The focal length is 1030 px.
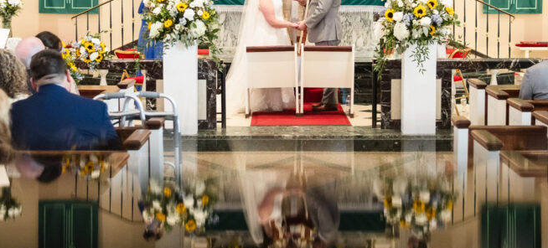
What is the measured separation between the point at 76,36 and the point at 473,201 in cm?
1136

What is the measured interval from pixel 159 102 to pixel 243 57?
5.29ft

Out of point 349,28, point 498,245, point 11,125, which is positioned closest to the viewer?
point 498,245

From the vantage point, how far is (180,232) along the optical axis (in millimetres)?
3552

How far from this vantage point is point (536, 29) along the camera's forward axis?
15710mm

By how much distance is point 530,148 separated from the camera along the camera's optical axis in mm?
5929

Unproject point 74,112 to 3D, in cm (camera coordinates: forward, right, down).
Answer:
(494, -95, -5)

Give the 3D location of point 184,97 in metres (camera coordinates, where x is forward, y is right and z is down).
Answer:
(9.51, -0.82, -0.24)

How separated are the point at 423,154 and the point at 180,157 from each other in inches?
93.7

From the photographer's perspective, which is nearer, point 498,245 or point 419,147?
point 498,245

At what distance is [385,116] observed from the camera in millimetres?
9631

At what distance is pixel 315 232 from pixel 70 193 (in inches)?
39.2

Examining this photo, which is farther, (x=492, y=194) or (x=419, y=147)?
(x=419, y=147)

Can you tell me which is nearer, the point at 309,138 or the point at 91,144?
the point at 91,144

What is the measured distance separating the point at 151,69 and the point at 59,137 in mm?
4764

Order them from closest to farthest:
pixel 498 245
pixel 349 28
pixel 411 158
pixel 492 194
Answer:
1. pixel 498 245
2. pixel 492 194
3. pixel 411 158
4. pixel 349 28

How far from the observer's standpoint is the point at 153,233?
3.50m

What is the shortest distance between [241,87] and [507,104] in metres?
4.56

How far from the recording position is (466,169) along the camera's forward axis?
5524mm

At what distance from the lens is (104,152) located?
4794mm

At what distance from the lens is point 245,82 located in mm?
10980

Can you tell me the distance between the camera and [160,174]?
17.9 ft

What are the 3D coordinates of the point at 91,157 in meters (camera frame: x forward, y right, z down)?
(4.73, -0.83, 0.15)
